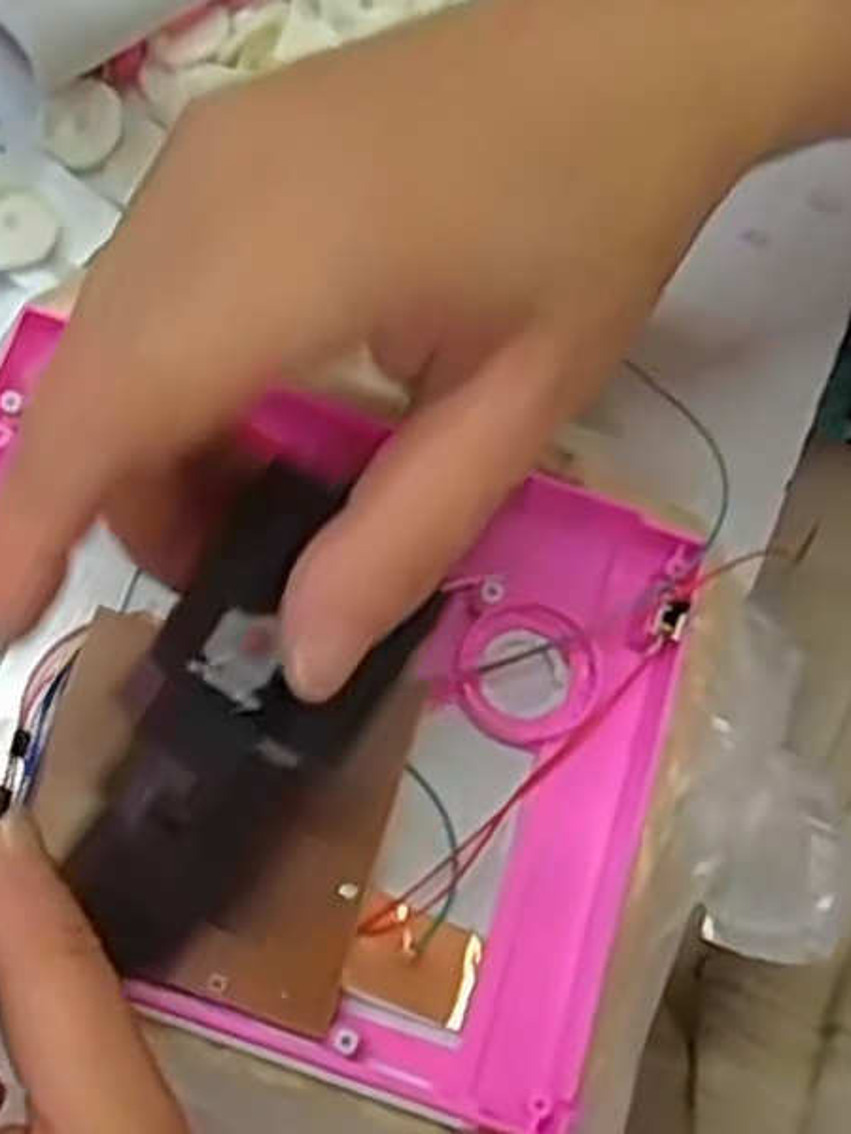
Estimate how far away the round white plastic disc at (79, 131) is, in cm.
35.1
